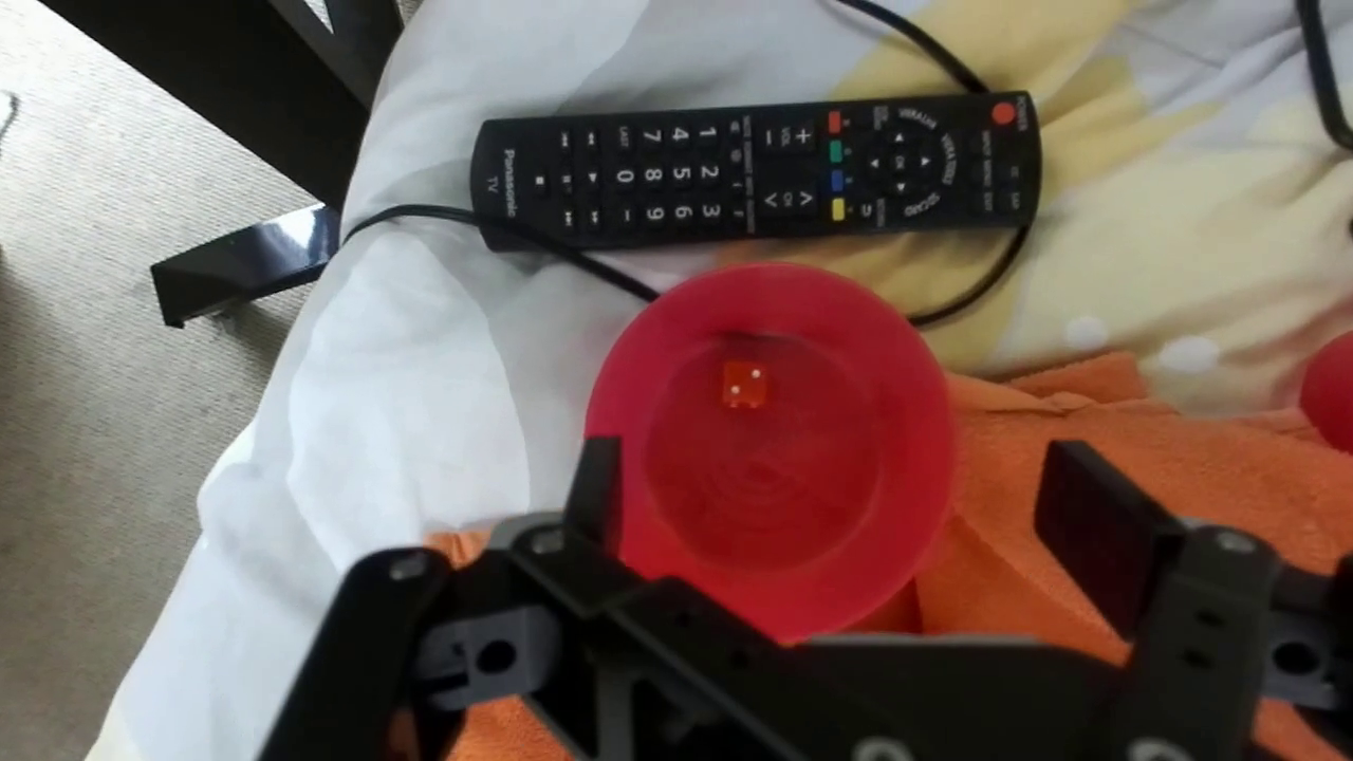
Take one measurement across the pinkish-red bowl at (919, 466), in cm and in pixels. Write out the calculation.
True size: about 11.9 cm
Opposite edges: (605, 361), (943, 522)
Apparent size = sqrt((943 - 605)^2 + (522 - 361)^2) = 374 px
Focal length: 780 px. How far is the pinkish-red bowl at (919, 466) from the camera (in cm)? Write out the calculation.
Distance = focal length * true size / apparent size = 780 * 11.9 / 374 = 24.8 cm
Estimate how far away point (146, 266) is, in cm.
100.6
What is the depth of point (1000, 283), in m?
0.300
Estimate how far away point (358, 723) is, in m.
0.081
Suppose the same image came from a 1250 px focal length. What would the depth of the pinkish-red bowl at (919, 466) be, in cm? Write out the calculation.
Distance = focal length * true size / apparent size = 1250 * 11.9 / 374 = 39.8 cm
